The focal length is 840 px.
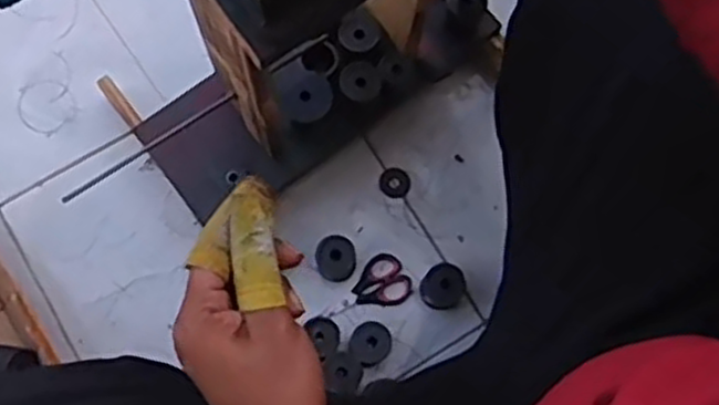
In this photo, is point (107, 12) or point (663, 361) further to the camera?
point (107, 12)

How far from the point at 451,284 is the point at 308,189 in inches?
7.66

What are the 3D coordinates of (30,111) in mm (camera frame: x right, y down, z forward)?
(-385, -107, 969)

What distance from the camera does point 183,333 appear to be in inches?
18.29

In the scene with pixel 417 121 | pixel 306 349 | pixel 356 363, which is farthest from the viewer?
pixel 417 121

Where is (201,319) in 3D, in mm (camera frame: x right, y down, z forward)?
(-88, 65, 466)

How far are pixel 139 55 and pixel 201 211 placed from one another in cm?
23.3

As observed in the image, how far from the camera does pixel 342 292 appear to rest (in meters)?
0.95

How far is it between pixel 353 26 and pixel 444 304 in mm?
322

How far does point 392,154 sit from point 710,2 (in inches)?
20.92

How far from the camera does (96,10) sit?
99.5 cm

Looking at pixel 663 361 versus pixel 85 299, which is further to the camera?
pixel 85 299

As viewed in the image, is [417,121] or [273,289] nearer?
[273,289]

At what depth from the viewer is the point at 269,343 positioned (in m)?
0.47

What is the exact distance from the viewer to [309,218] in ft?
3.14

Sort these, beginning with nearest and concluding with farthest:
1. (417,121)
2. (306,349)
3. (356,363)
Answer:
(306,349)
(356,363)
(417,121)

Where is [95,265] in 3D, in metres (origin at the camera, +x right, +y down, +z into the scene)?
(-0.298, 0.071, 0.944)

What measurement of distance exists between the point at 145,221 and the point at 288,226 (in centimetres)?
16.2

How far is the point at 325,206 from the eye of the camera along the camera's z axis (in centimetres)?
96.2

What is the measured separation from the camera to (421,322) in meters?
0.94

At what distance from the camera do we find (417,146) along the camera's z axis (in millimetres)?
990

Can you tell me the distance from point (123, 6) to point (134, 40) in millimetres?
44

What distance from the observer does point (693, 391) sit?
453 mm
